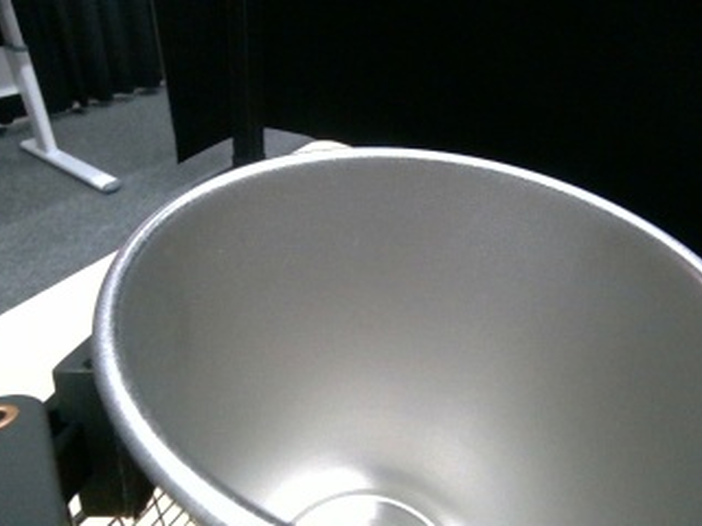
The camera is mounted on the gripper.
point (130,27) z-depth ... 2.17 meters.
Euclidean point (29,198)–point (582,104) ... 1.65 meters.
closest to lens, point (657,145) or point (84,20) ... Point (657,145).
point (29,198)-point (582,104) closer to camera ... Point (582,104).
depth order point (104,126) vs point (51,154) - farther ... Point (104,126).
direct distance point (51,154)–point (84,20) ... 0.70 meters.
